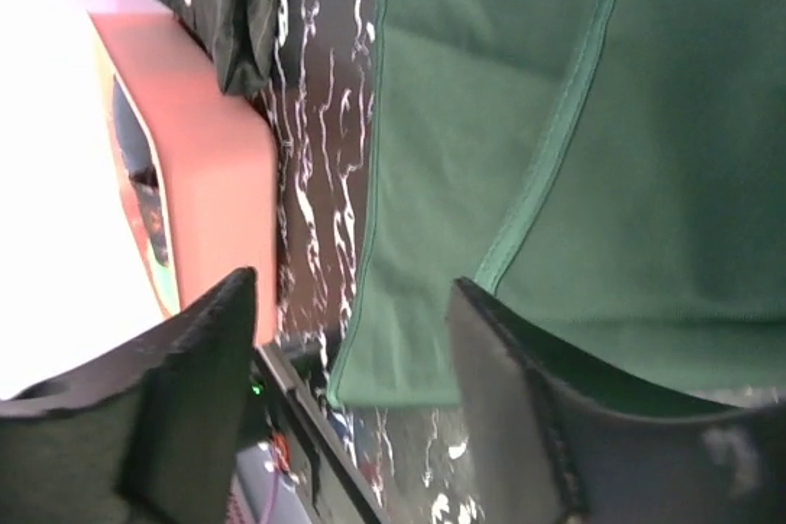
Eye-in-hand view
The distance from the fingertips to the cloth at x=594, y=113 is 8 cm.
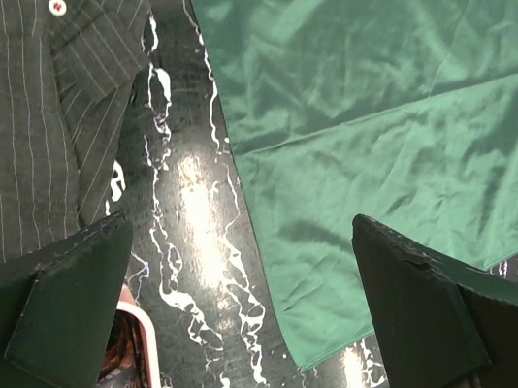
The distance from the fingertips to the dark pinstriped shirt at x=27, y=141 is 19 cm.
